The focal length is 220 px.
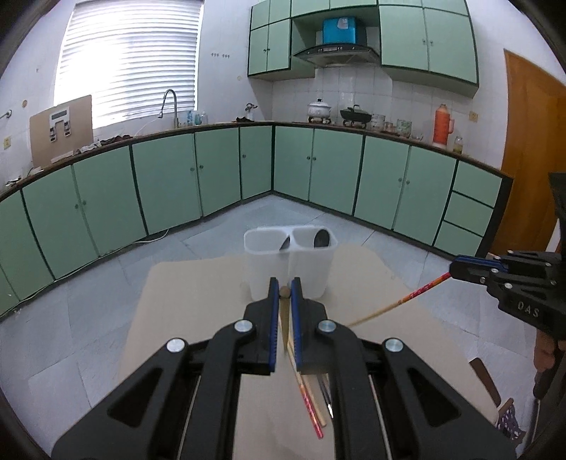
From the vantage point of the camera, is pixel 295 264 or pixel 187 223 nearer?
pixel 295 264

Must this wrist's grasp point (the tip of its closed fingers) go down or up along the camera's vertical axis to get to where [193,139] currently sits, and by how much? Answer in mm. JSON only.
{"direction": "up", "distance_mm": 714}

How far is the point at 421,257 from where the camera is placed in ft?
4.560

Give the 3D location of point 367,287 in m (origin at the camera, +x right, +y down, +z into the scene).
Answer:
(0.174, 0.116, 0.424)

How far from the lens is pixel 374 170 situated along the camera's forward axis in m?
1.530

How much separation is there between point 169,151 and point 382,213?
1.672 m

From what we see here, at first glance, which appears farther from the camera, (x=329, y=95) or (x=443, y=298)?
(x=329, y=95)

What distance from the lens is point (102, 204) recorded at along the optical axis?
41.17 inches

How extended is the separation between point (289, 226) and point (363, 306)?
0.207 meters

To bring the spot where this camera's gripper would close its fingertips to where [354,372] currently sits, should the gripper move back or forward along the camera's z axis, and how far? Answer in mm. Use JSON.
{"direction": "back", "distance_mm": 80}

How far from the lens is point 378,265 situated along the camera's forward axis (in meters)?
0.489

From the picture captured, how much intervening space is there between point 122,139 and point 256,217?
1.258m

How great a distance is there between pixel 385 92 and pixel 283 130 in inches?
43.22

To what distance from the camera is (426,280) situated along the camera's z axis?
116.8 centimetres

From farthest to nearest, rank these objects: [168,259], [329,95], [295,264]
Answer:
[329,95] → [168,259] → [295,264]

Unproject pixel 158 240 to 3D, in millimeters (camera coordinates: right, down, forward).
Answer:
(-967, 62, 1470)

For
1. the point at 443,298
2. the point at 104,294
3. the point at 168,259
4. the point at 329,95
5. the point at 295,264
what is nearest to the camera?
the point at 295,264

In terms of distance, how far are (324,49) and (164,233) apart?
6.793ft

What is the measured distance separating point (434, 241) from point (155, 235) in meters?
2.151

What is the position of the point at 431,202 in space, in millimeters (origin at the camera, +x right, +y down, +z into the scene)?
(1068, -214, 1312)

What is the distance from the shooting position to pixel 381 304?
1.253 feet

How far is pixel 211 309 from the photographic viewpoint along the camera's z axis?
14.26 inches

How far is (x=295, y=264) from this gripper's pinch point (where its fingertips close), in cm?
22.2

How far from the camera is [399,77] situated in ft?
4.418

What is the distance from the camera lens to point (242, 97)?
2159 millimetres

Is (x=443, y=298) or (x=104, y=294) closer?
(x=104, y=294)

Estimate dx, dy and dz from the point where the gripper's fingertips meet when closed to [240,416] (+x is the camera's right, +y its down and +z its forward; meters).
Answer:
(-0.056, 0.200, 0.070)
